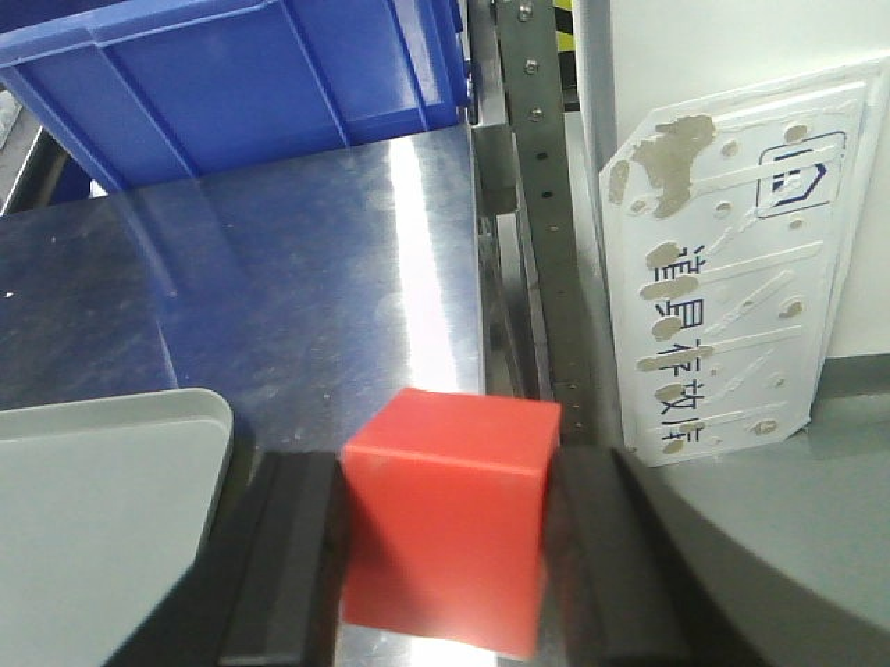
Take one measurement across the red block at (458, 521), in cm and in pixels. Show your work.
Physical size ≈ 3.0 cm
Endpoints: (350, 510), (543, 530)
Apparent size = √((543 - 350)² + (530 - 510)²) = 194 px
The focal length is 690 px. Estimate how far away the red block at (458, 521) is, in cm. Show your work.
Distance = focal length · physical size / apparent size = 690 · 3.0 / 194 = 10.7 cm
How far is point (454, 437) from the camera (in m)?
0.113
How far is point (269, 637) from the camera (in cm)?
7.3
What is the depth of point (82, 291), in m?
0.488
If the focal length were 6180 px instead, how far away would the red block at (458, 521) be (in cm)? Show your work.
Distance = focal length · physical size / apparent size = 6180 · 3.0 / 194 = 95.6 cm
